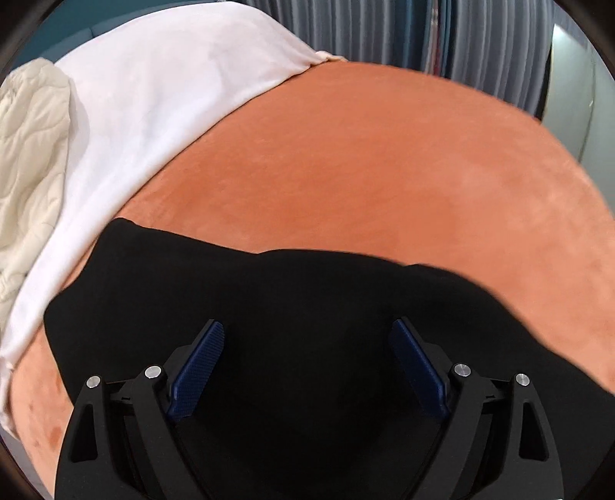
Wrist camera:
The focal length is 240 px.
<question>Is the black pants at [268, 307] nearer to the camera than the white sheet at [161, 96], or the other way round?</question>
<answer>The black pants.</answer>
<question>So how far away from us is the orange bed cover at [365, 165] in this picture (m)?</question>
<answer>0.275 metres.</answer>
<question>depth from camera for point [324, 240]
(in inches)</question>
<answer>8.0 inches.</answer>
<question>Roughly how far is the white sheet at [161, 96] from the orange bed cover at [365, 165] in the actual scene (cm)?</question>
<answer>41.9 centimetres.</answer>
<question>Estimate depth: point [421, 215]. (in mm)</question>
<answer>218 millimetres.</answer>
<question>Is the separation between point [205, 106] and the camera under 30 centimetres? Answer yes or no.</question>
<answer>No.</answer>
